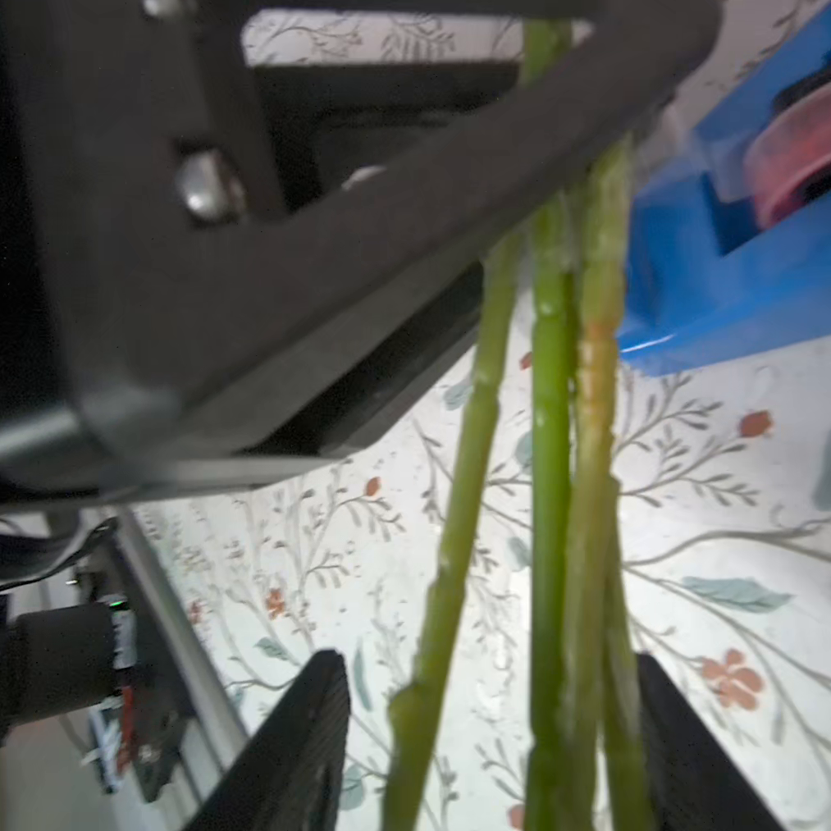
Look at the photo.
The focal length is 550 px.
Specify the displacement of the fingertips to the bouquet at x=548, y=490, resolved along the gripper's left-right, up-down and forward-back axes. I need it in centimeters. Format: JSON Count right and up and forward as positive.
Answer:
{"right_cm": 0.9, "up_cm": 3.7, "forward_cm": 0.4}
